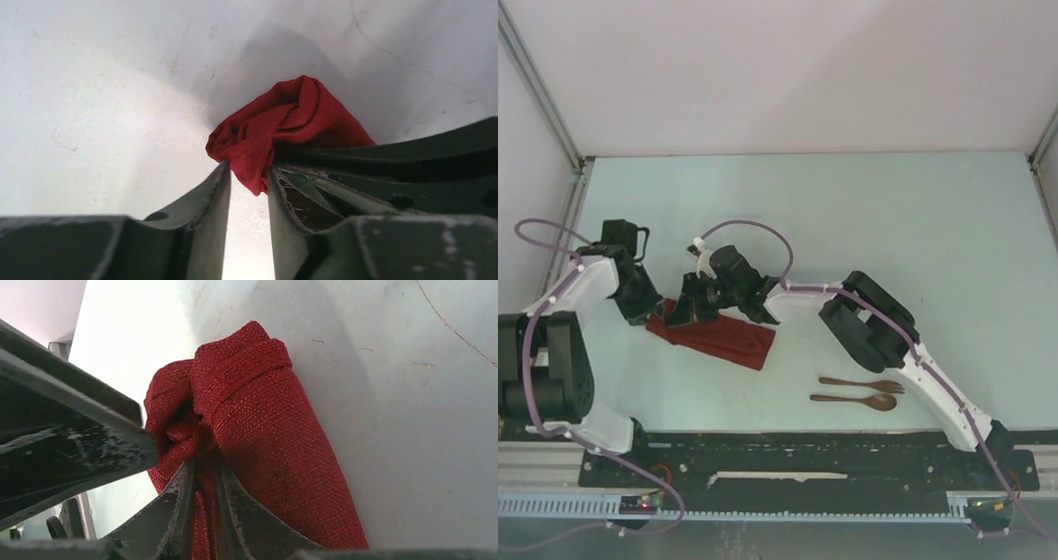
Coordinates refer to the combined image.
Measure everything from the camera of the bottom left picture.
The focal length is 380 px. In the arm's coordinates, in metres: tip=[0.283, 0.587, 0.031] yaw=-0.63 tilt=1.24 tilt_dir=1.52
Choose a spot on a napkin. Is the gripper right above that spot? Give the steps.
Napkin: pixel (259, 417)
Where the gripper would land: (205, 469)
Error right in the picture ≈ 0.045 m
Error up in the picture ≈ 0.018 m
Picture right, in the arm's axes = (cos(yaw), sin(yaw)) = (cos(-0.63), sin(-0.63)) = (0.808, -0.589)
Picture up, in the arm's axes = (-sin(yaw), cos(yaw)) = (0.589, 0.808)
Move = error right × picture right + error up × picture up = 0.045 × (0.808, -0.589) + 0.018 × (0.589, 0.808) = (0.047, -0.012) m
New position = tip + move = (0.283, 0.587) + (0.047, -0.012) = (0.330, 0.575) m
Length of the move = √(0.047² + (-0.012)²) = 0.049 m
Lined up (within 0.02 m)? 0.049 ≥ 0.02, so no
